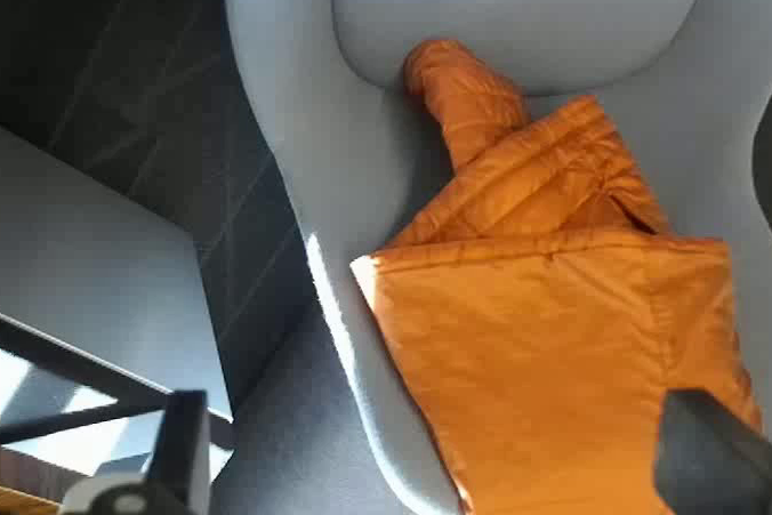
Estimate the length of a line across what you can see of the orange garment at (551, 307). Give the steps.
Actual span ≈ 31.4 cm
Edges: (398, 368), (719, 241)
Apparent span = √((719 − 398)² + (368 − 241)²) = 345 px
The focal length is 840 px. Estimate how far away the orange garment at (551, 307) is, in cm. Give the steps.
Depth = focal length × actual span ÷ apparent span = 840 × 31.4 ÷ 345 = 76.5 cm
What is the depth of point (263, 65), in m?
0.76
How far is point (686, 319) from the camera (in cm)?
76.0
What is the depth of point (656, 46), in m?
0.95
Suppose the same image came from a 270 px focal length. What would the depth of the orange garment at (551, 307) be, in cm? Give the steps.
Depth = focal length × actual span ÷ apparent span = 270 × 31.4 ÷ 345 = 24.6 cm
